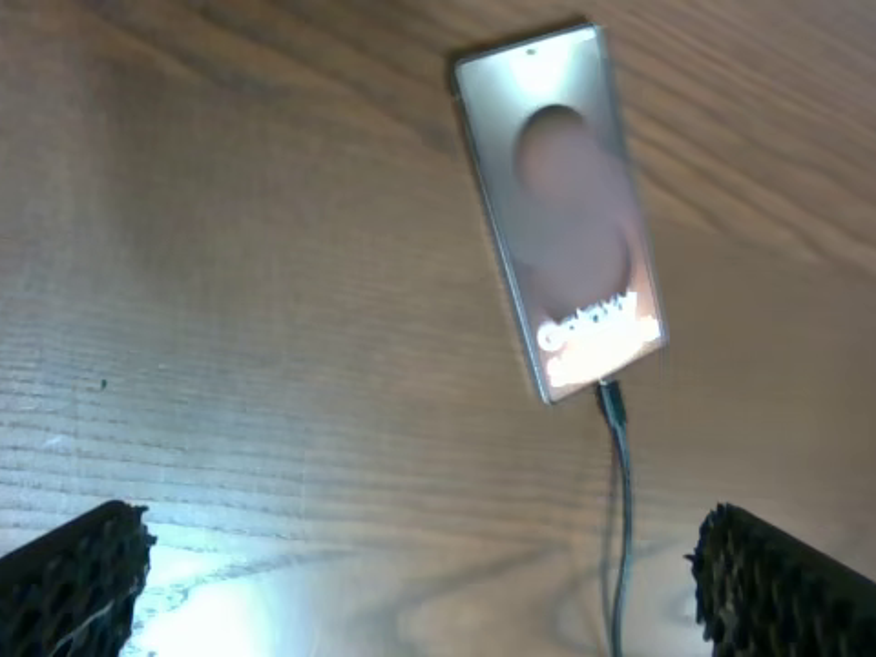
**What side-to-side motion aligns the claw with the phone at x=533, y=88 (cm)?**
About 4.7 centimetres right.

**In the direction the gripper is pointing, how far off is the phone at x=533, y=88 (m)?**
0.205 metres.

